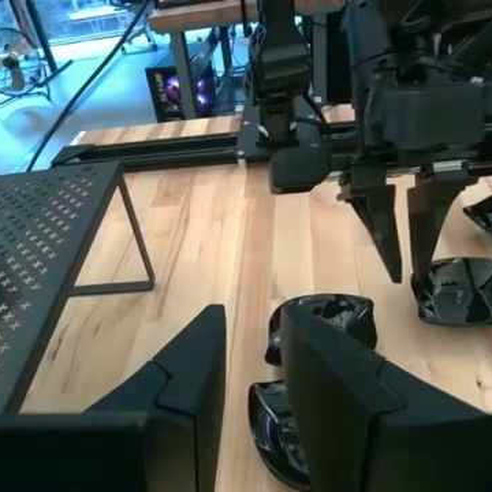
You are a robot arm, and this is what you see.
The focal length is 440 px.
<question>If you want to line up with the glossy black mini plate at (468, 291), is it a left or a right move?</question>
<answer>The answer is right.</answer>
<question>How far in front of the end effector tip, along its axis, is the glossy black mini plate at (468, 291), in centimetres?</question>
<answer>Around 25.7 cm to go.</answer>
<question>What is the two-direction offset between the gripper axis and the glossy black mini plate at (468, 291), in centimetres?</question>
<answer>It's 21.3 cm to the right and 11.1 cm down.</answer>
